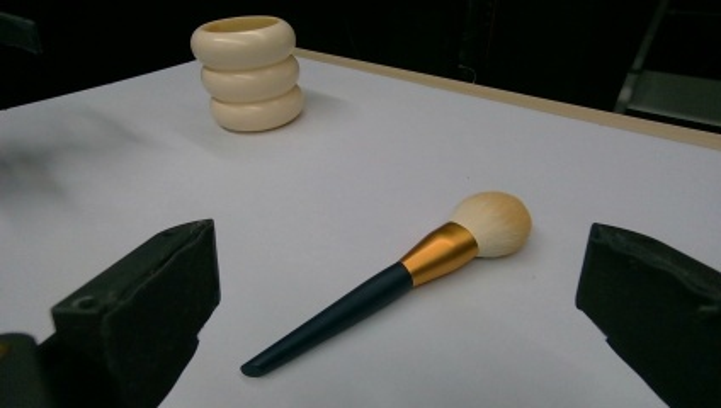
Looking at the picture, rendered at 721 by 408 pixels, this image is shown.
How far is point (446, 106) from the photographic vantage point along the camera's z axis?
0.43 meters

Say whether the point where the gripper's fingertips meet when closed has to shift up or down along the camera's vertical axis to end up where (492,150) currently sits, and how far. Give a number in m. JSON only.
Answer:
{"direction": "up", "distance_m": 0.056}

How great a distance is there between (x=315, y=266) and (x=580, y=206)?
195mm

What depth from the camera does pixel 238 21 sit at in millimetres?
400

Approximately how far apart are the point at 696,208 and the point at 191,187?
0.39 metres

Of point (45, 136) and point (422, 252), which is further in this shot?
point (45, 136)

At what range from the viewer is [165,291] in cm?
6.2

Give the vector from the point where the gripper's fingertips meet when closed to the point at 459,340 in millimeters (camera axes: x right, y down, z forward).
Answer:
(42, 63, 74)

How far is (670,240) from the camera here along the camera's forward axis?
9.22 inches

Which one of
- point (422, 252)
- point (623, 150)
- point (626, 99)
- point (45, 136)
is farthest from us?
point (626, 99)

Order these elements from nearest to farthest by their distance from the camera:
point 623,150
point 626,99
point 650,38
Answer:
1. point 623,150
2. point 650,38
3. point 626,99

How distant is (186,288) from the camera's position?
6.8 centimetres

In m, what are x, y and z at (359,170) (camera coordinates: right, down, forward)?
(0.000, -0.029, 0.322)

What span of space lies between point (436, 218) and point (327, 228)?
7.8cm

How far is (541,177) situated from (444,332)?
175mm

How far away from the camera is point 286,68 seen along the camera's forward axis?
1.238 ft

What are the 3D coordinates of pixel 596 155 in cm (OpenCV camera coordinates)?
(20.8, -4.3, 32.4)

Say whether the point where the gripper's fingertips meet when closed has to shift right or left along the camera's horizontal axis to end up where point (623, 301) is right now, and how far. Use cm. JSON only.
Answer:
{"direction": "right", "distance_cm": 4.2}

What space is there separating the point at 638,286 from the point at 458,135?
31.7cm

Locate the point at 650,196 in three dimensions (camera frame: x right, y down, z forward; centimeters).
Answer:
(21.6, -0.6, 27.2)

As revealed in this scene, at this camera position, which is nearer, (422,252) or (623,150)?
(422,252)

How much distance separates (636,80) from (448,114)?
141.3 cm

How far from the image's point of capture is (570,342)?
0.18 meters

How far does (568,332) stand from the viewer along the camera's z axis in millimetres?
186

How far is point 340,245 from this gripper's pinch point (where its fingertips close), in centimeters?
13.8

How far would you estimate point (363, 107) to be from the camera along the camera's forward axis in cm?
43.5

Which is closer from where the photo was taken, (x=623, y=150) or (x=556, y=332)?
(x=556, y=332)
